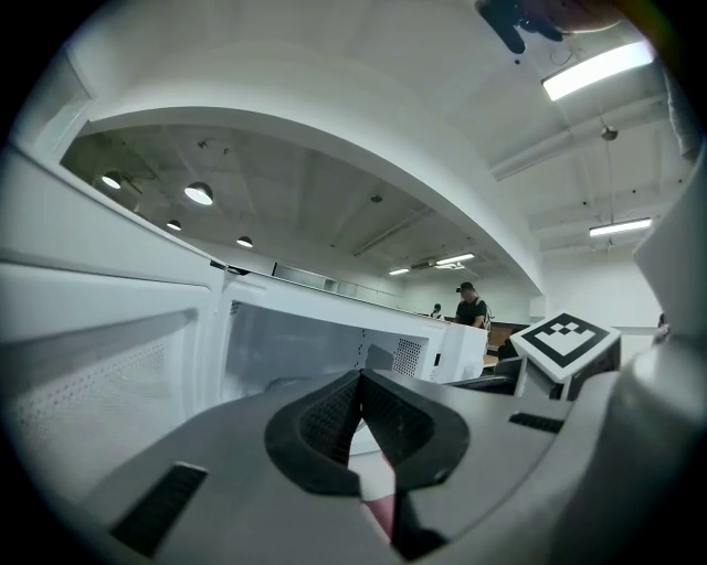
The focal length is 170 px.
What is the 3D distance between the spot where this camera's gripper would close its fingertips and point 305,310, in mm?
93

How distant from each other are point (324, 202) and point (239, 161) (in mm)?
2209

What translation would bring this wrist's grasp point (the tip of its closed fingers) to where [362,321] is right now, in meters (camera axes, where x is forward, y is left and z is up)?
(0.091, 0.000, 0.009)

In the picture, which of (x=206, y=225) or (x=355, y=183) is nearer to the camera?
(x=355, y=183)

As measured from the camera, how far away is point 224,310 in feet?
0.457

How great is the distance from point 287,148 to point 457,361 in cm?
371.6

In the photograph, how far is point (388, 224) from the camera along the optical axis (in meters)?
4.171

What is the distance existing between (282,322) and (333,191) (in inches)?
149.22

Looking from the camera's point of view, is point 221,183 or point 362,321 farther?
point 221,183

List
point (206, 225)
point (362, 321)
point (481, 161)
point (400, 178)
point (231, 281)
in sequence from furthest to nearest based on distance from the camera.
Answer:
point (206, 225), point (481, 161), point (400, 178), point (362, 321), point (231, 281)

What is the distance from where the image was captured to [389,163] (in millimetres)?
1137

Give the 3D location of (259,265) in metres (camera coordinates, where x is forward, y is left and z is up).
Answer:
(5.151, 3.294, 0.669)

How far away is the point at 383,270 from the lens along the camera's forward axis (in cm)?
620.9

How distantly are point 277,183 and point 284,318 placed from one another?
14.050 feet

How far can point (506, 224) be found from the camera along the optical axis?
193.8 centimetres

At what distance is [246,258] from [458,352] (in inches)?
244.97

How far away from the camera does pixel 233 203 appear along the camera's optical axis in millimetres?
4237

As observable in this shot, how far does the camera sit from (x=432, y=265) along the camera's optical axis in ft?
14.957

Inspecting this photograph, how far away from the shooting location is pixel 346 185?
3.208 meters

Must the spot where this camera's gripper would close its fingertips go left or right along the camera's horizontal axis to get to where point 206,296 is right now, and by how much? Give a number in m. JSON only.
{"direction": "left", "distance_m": 0.123}

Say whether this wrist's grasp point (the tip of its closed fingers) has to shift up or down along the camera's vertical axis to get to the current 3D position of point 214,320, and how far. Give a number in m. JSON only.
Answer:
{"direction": "up", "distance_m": 0.021}

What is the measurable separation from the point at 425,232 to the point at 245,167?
14.763 feet

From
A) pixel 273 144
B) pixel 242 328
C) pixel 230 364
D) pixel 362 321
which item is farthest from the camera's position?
pixel 273 144

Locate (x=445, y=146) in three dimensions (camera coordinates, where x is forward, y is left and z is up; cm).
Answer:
(152.4, -107.3, 168.1)

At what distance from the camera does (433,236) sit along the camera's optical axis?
12.864 ft

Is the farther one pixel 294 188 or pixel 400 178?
pixel 294 188

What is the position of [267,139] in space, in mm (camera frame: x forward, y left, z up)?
(2207, 1585, 2610)
